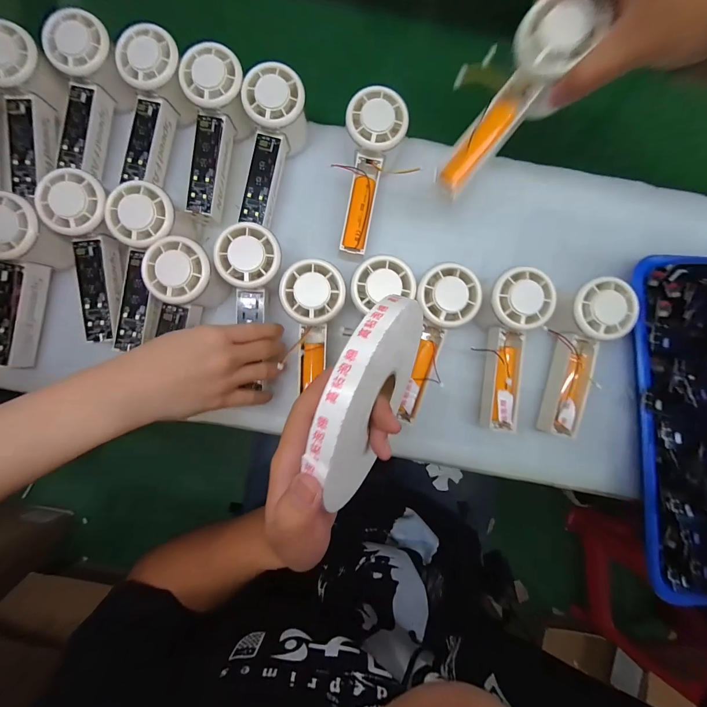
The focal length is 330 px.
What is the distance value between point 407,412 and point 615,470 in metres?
0.23

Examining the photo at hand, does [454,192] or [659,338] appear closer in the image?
[454,192]

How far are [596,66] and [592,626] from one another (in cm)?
135.3

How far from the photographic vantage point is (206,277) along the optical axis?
11.17 inches

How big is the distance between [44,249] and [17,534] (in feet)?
3.06

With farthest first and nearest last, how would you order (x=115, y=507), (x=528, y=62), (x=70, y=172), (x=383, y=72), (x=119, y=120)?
1. (x=115, y=507)
2. (x=383, y=72)
3. (x=119, y=120)
4. (x=70, y=172)
5. (x=528, y=62)

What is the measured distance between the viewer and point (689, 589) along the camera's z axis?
0.30 meters

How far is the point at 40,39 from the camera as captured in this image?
0.969 feet

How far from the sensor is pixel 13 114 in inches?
12.05

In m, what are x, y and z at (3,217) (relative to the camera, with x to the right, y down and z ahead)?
(-0.297, -0.116, 0.278)

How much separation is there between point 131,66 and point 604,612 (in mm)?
1472

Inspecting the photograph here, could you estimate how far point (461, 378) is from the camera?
34.2cm

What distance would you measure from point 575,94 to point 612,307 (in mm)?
172

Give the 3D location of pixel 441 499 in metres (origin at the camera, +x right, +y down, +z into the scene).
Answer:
(0.136, 0.227, 0.509)

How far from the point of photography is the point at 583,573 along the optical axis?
1.00 meters

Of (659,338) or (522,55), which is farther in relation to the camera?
(659,338)

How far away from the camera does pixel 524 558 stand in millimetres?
1092

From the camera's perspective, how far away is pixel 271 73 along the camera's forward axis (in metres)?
0.30

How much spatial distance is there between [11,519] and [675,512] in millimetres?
1261

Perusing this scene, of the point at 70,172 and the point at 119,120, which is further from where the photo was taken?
the point at 119,120

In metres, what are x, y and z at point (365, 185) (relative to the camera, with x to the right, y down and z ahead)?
(0.012, -0.167, 0.325)

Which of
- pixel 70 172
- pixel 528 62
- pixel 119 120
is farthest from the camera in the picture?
pixel 119 120

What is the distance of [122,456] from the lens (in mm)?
1061
